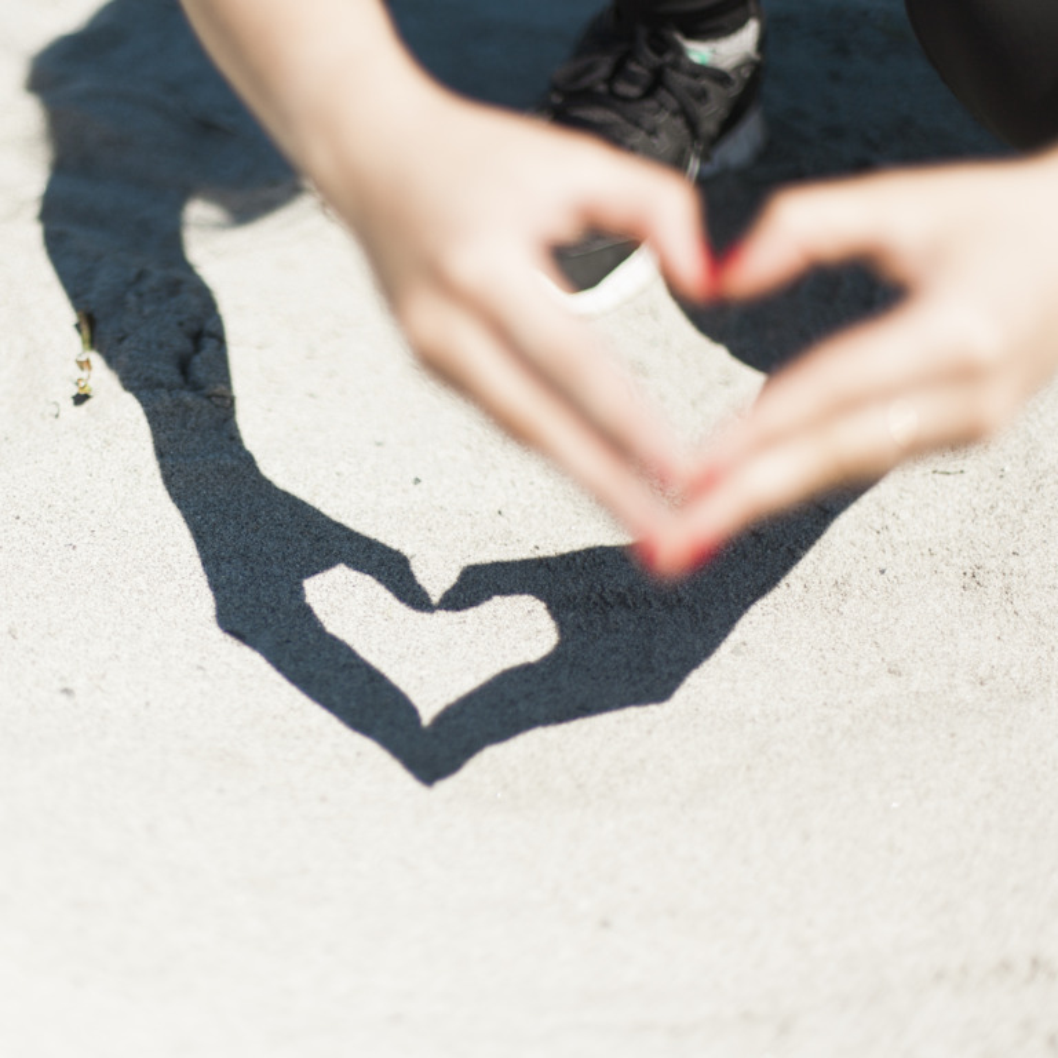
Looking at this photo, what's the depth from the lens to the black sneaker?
around 784 mm
